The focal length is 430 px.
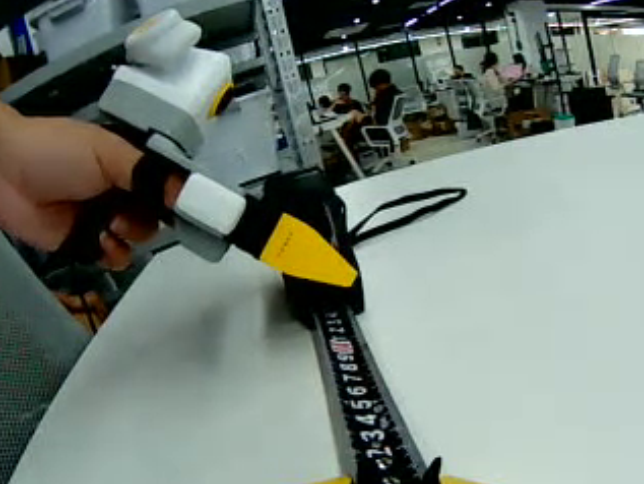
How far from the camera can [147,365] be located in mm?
266

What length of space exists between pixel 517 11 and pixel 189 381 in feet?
20.924

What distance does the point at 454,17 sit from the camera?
17.802ft

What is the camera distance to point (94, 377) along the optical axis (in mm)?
273

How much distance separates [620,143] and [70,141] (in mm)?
620

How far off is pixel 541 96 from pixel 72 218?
16.325ft

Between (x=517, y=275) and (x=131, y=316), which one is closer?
(x=517, y=275)

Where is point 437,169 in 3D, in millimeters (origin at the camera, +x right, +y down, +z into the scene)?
(158, -102, 576)

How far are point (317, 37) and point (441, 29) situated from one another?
1.761 m

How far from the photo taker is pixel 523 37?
500.9 cm

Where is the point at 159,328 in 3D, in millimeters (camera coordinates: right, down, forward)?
(-132, 66, 323)

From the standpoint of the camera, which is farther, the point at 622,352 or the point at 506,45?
the point at 506,45

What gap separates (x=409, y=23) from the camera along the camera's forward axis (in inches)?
216.56

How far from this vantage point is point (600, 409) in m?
0.118

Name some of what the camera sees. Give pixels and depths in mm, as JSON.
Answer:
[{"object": "blade", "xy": [368, 415], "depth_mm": 141}]

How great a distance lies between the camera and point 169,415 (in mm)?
202

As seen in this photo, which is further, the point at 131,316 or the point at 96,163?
the point at 131,316

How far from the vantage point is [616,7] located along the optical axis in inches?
182.07
